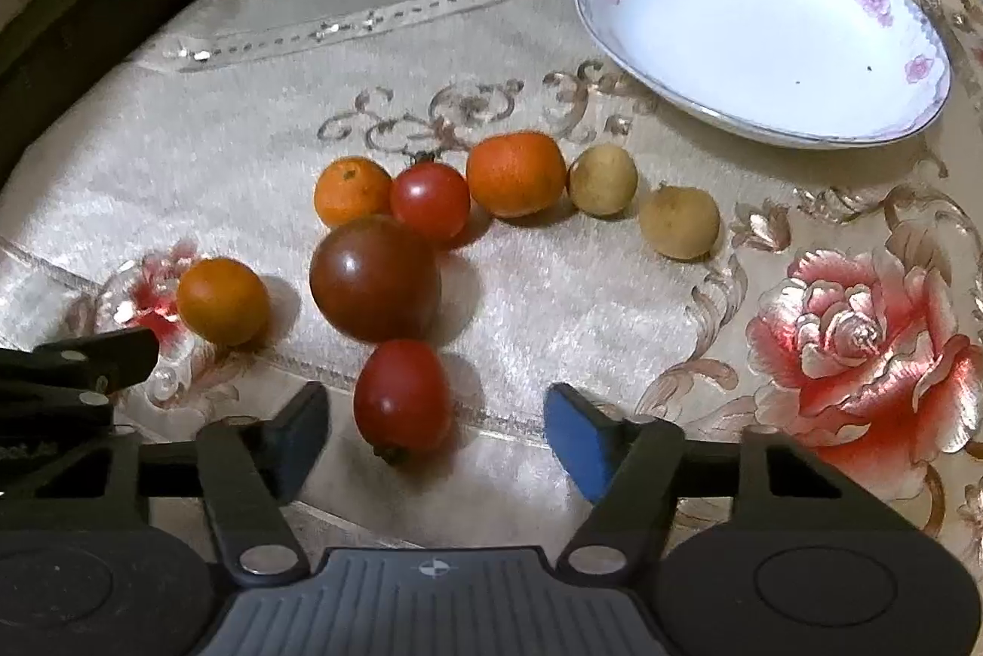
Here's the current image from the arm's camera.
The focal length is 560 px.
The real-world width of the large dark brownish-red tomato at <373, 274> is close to 4 cm.
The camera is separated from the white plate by 22 cm.
